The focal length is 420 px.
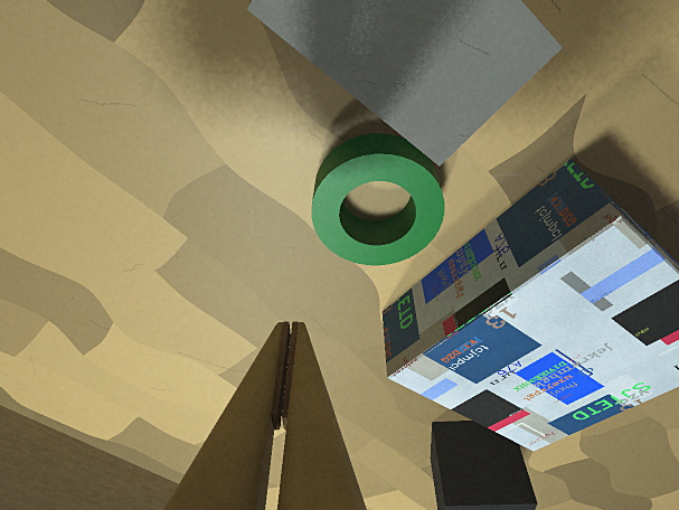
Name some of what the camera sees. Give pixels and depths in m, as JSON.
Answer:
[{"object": "block", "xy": [415, 50], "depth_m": 0.104}, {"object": "box", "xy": [548, 318], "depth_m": 0.175}, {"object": "cube", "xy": [479, 474], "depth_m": 0.280}]

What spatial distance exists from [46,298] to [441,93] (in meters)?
0.239

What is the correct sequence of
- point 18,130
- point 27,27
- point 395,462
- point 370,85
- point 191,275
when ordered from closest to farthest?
point 370,85
point 27,27
point 18,130
point 191,275
point 395,462

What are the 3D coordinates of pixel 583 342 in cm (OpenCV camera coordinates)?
(10.7, 3.8, 18.5)

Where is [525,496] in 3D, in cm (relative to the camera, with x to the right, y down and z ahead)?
(11.7, 15.2, 26.7)

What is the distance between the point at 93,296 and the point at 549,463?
36.2 centimetres

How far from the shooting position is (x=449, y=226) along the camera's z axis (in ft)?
0.662

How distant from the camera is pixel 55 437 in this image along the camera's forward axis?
88.31 inches

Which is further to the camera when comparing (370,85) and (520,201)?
(520,201)

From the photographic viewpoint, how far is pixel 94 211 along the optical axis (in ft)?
0.660

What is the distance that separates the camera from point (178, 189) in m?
0.192

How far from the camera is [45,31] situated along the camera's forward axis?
0.500 ft

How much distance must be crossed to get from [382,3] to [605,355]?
17.6 cm

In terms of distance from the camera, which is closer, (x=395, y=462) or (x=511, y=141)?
(x=511, y=141)

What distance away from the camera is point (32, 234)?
210mm

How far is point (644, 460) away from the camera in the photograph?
1.124 feet

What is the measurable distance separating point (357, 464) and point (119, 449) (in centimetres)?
19.5

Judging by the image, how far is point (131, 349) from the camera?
0.266 m
